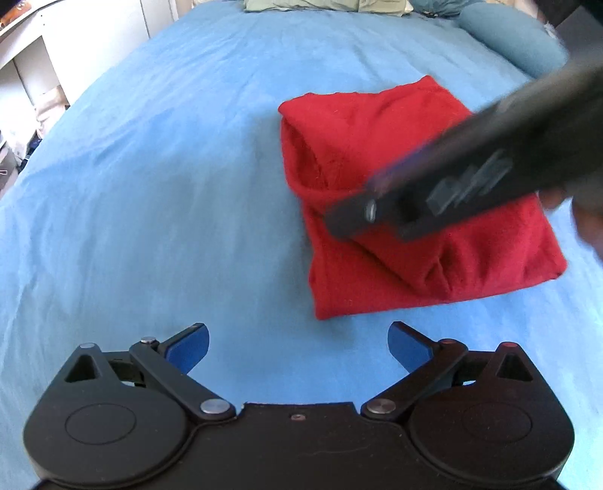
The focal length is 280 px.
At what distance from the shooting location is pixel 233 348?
15.1 centimetres

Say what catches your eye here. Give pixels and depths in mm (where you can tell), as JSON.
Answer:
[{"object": "rolled blue cushion", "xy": [508, 38]}, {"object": "blue bedsheet", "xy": [169, 169], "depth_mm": 231}, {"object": "red garment", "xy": [377, 135], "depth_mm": 220}]

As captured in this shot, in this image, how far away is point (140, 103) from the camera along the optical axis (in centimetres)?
31.6

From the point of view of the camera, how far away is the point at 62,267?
0.18 meters

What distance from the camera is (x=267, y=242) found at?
0.621 ft

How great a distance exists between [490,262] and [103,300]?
269 mm

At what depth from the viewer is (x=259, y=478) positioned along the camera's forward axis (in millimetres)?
40

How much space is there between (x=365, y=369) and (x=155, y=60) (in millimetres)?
658

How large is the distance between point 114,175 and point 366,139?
24.6cm

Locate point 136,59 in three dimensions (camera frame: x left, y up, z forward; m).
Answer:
(0.381, 0.475, 0.448)

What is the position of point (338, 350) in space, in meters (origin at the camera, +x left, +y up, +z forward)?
(-0.022, -0.050, 0.152)

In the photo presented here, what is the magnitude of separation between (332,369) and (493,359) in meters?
0.09

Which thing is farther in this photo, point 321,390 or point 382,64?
point 382,64

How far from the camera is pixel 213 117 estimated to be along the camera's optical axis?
10.93 inches

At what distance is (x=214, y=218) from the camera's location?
0.655 ft

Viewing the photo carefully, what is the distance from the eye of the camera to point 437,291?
0.16 m

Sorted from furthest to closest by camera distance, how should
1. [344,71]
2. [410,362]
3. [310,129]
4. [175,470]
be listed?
1. [344,71]
2. [310,129]
3. [410,362]
4. [175,470]

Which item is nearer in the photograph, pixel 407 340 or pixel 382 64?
pixel 407 340
